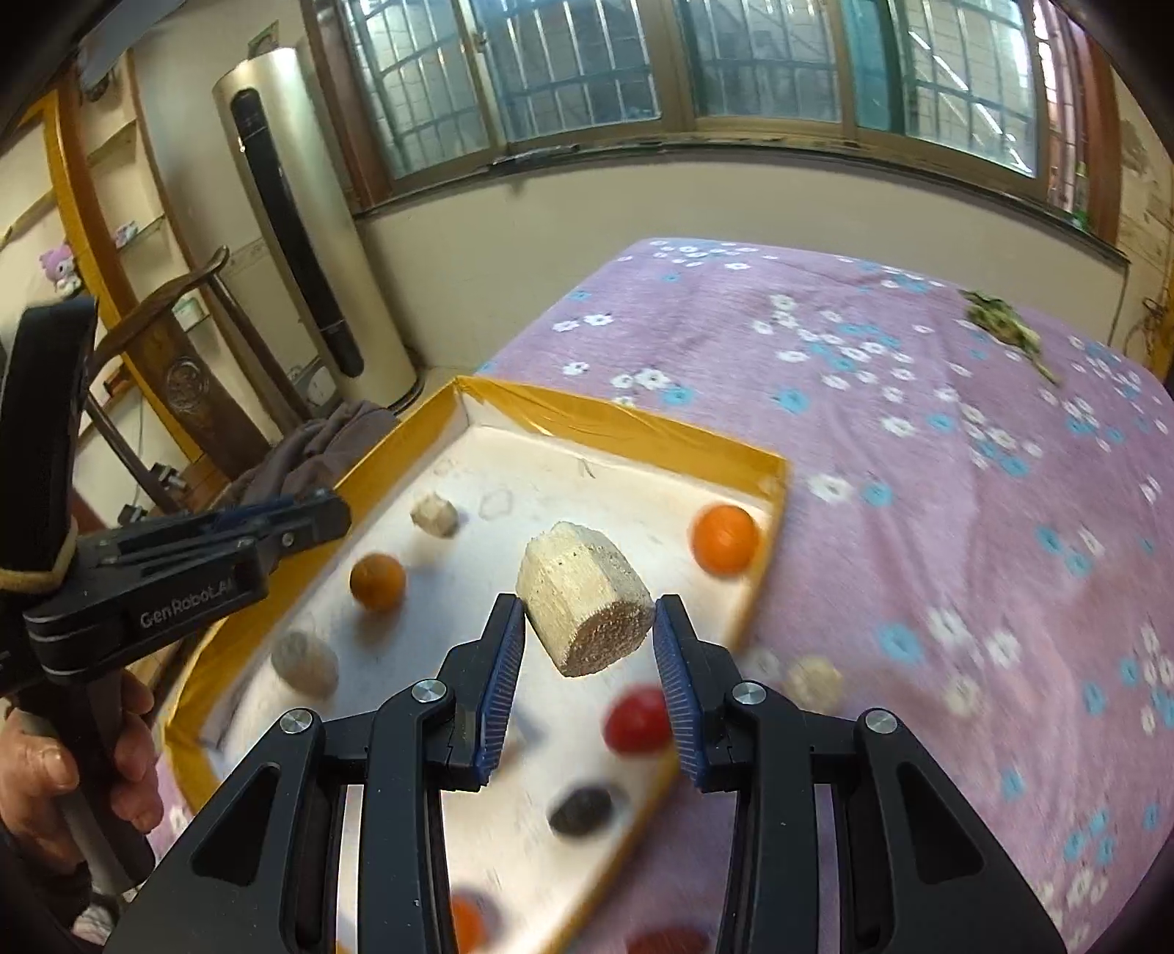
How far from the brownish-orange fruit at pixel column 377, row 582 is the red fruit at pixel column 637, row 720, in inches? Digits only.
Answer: 5.8
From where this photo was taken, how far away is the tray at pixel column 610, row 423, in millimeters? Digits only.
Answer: 261
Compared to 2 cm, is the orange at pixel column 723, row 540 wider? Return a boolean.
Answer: True
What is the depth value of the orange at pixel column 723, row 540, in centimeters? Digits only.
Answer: 19.8
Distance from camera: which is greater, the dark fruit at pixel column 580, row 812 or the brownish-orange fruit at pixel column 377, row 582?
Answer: brownish-orange fruit
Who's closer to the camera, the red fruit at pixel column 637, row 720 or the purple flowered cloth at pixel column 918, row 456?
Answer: red fruit
